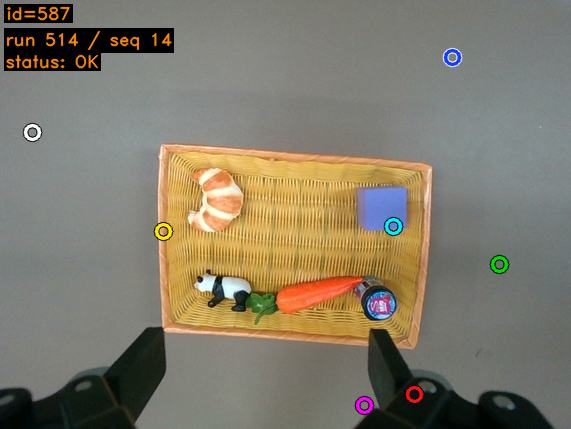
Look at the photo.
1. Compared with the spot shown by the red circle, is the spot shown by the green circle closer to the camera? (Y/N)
N.
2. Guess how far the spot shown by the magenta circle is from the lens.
About 61.3 centimetres.
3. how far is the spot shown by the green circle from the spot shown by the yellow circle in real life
About 54.8 centimetres.
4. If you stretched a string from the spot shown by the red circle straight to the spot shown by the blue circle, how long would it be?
About 57.5 centimetres.
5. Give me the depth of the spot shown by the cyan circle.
About 50.2 centimetres.
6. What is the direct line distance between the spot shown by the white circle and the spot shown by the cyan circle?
About 58.5 centimetres.
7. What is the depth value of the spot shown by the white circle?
About 54.9 centimetres.
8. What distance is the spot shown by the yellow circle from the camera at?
About 51.0 centimetres.
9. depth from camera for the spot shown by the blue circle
About 53.7 centimetres.
